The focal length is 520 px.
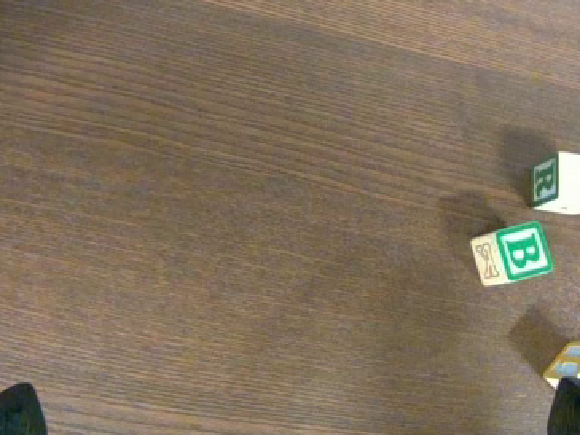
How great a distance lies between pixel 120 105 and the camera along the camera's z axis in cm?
31.6

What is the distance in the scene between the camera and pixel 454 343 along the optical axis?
1.009 feet

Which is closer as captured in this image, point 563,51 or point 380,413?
point 380,413

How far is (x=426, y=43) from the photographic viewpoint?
0.35 metres

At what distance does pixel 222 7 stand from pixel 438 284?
0.22 metres

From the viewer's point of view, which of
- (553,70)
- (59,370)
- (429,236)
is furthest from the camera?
(553,70)

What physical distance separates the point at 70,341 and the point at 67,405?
0.111 feet

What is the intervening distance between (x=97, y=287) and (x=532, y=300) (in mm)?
262

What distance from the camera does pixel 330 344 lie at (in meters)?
0.30

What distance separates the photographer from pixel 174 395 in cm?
28.5

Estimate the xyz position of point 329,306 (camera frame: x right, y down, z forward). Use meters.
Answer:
(0.023, 0.053, 0.304)

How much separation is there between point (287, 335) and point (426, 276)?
0.09 m

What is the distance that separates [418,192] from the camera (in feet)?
1.07

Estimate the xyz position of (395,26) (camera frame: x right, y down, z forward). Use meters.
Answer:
(0.071, -0.128, 0.347)

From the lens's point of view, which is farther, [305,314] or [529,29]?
[529,29]

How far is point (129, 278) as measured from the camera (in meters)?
0.30

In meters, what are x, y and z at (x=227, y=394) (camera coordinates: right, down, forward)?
(-0.035, 0.099, 0.288)

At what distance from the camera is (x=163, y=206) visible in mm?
306

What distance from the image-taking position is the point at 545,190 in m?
0.32

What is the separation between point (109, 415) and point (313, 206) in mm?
164

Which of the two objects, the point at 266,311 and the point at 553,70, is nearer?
the point at 266,311

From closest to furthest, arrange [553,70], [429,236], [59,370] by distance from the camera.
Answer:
[59,370] < [429,236] < [553,70]

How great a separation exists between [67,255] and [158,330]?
6.7 centimetres
